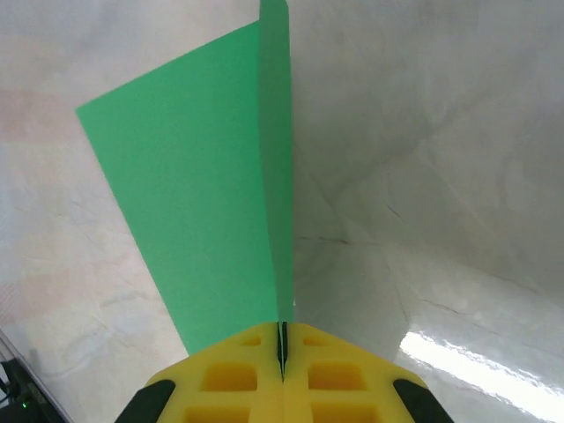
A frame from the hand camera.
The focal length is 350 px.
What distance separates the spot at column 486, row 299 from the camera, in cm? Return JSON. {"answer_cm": 10.7}
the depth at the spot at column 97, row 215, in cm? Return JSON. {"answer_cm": 26.1}
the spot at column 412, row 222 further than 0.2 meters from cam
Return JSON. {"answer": false}
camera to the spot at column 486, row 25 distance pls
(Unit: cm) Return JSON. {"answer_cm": 9.7}
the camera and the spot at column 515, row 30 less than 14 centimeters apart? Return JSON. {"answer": true}
